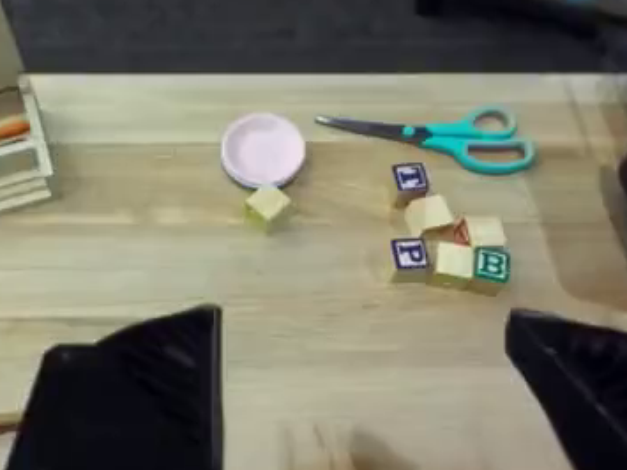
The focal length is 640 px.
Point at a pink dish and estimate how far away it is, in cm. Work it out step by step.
Pixel: (260, 144)
Edge pixels: (221, 151), (304, 151)
Apparent size = 304 − 221 = 83 px
Actual size ≈ 8.0 cm
Distance = focal length × actual size / apparent size = 640 × 8.0 / 83 = 61.7 cm
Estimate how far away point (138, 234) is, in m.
0.597
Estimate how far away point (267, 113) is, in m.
0.634
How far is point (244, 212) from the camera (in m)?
0.607
